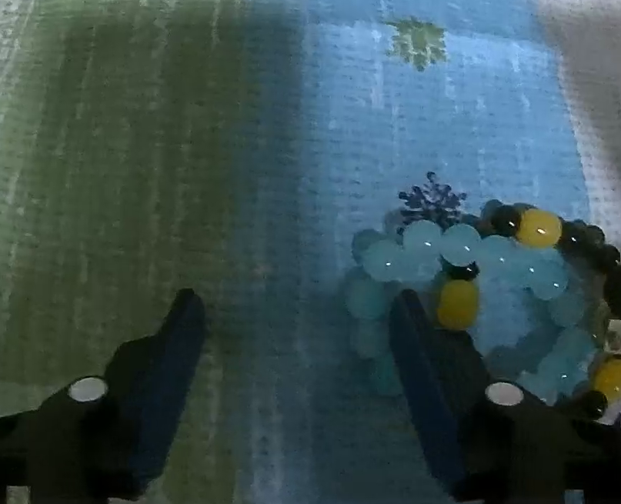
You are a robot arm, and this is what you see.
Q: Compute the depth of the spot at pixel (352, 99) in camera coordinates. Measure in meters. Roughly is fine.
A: 0.14
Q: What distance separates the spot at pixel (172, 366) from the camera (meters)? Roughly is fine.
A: 0.09
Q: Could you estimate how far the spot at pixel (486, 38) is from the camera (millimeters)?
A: 153
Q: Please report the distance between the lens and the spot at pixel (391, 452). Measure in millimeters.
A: 119
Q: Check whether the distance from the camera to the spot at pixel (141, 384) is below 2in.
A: Nope.
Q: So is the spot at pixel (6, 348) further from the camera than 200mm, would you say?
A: Nope.
